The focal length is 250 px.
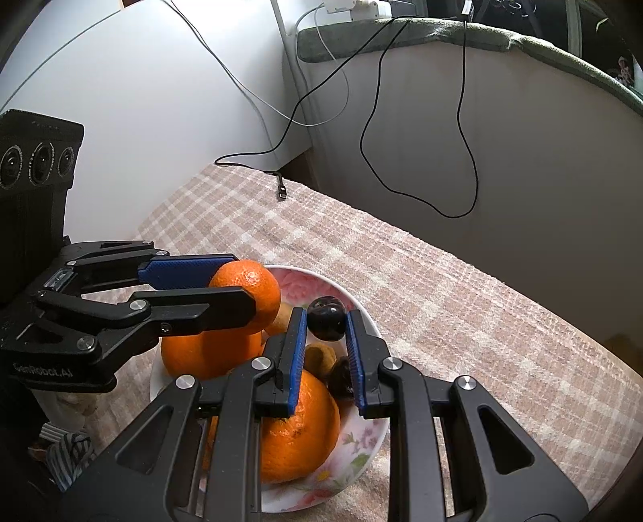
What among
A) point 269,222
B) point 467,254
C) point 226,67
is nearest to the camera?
point 269,222

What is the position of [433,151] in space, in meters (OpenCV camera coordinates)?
(0.205, -0.189, 0.399)

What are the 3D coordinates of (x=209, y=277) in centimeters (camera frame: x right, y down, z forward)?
(-6.2, 1.3, 12.6)

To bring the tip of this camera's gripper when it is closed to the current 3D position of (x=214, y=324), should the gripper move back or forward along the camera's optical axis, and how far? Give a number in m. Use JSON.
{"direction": "back", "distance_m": 0.036}

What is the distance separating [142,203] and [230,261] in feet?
1.286

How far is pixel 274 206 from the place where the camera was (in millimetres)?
289

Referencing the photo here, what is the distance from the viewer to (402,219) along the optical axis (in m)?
0.590

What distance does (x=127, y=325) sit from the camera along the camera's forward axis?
0.065 meters

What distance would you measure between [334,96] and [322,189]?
318 millimetres

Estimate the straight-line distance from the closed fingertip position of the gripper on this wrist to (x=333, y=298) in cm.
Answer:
1.4

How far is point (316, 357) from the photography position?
0.476ft

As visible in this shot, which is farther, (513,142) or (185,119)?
(185,119)

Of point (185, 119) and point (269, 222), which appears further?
point (185, 119)

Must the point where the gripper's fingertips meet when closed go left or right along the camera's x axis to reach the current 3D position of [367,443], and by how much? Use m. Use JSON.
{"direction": "right", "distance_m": 0.023}

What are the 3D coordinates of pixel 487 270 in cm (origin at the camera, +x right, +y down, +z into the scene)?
(38.8, 4.0, 49.2)

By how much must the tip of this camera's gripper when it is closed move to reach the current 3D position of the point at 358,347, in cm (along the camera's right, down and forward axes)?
(1.3, 0.0, -3.9)

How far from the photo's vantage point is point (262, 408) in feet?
0.213

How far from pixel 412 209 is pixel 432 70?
1.061ft

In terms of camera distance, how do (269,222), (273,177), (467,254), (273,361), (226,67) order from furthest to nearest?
(467,254)
(226,67)
(273,177)
(269,222)
(273,361)

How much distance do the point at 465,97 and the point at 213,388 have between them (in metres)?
0.439

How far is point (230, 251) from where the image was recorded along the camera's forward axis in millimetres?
258

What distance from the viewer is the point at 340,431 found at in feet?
0.387

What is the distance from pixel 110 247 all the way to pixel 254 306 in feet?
0.367

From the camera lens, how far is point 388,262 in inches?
8.23

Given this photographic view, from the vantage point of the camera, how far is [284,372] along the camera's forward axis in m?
0.076

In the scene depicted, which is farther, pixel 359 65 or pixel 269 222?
pixel 359 65

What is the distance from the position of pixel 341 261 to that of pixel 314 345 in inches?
3.49
